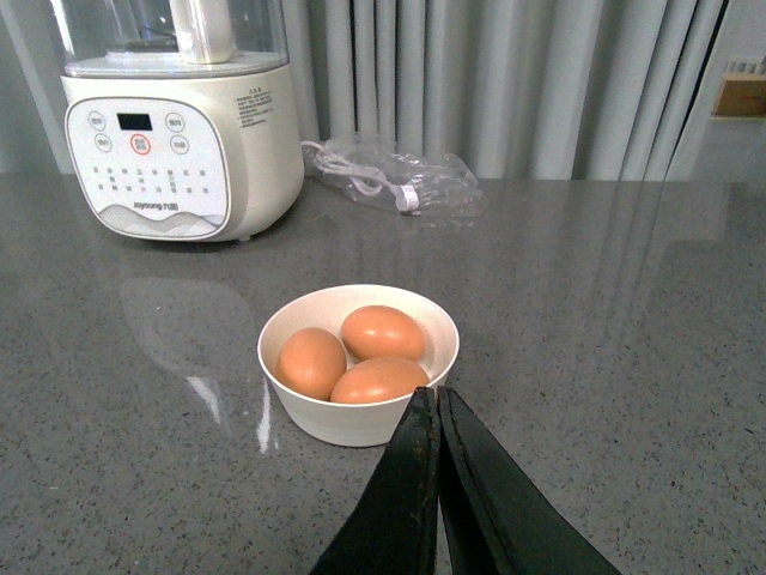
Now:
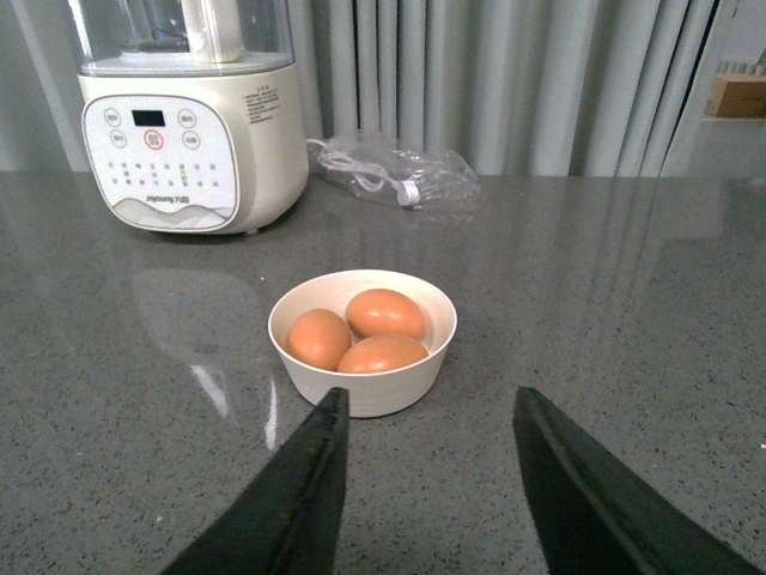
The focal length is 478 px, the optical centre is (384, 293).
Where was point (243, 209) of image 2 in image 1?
[235, 216]
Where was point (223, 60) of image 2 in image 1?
[213, 61]
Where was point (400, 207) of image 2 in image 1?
[398, 213]
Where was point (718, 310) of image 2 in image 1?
[731, 326]
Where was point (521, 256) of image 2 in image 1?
[524, 266]
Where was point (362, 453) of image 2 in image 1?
[357, 487]
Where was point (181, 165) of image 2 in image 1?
[169, 171]
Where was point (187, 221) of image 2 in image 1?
[176, 228]
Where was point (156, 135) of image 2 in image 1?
[142, 140]
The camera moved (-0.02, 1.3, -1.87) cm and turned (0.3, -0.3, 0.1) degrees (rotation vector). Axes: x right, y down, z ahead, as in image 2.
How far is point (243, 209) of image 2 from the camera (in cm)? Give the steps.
In image 1: (235, 216)
Lens distortion: small
With the camera's turn undone = (235, 216) rotated by (-0.3, 0.3, -0.1) degrees = (238, 219)
Parallax in y = 219 − 209 = 10 px
Pixels from centre = 219 − 293 = -74 px
Depth = (focal length × move down − pixels from centre × move ahead) / parallax = (478 × 1.3 − (-74) × (-1.87)) / 10 = (621.4 − 138.38) / 10 = 483.02 / 10 = 48.3 cm
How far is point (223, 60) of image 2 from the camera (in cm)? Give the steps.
In image 1: (213, 61)
Lens distortion: small
With the camera's turn undone = (213, 61) rotated by (-0.3, 0.3, -0.1) degrees = (216, 65)
Parallax in x = 216 − 223 = -7 px, too small to triangulate
Depth ≈ 43.7 cm
